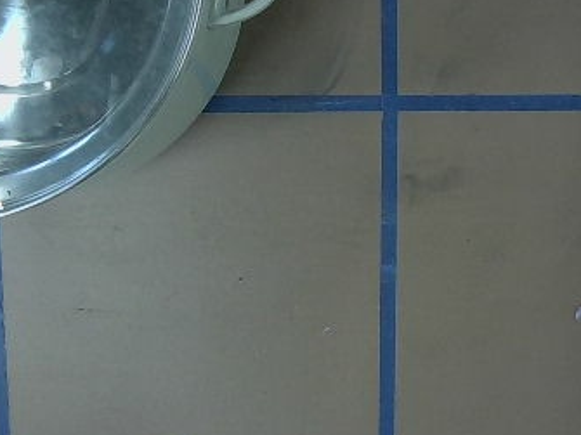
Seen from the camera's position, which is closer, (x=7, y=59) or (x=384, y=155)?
(x=7, y=59)

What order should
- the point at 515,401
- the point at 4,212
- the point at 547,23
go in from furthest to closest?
the point at 515,401
the point at 547,23
the point at 4,212

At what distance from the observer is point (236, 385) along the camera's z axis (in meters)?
0.525

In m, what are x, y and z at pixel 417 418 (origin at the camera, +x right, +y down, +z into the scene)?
(0.082, 0.129, 0.521)

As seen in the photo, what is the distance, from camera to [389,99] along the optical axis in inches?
18.96

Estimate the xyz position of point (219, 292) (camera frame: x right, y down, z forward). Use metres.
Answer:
(-0.044, 0.046, 0.514)

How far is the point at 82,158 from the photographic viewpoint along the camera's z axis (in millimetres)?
370

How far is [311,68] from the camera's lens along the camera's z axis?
48.1 cm

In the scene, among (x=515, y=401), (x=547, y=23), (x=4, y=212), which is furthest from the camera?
(x=515, y=401)

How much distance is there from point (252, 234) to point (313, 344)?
0.080 m

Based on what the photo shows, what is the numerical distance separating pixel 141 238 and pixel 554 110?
0.267 metres

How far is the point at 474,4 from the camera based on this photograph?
1.529ft

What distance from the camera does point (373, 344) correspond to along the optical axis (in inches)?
20.21

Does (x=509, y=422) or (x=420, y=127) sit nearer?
(x=420, y=127)

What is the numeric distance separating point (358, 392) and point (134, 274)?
15.9 cm

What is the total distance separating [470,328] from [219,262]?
6.45 inches

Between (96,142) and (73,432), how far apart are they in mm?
245

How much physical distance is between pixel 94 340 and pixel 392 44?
0.860 ft

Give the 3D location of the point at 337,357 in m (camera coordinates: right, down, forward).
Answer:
(0.030, 0.089, 0.517)

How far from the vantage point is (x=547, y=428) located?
51.7cm

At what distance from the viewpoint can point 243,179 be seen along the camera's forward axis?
0.498m

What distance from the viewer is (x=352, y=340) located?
51.4 cm

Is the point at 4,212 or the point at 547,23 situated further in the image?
the point at 547,23
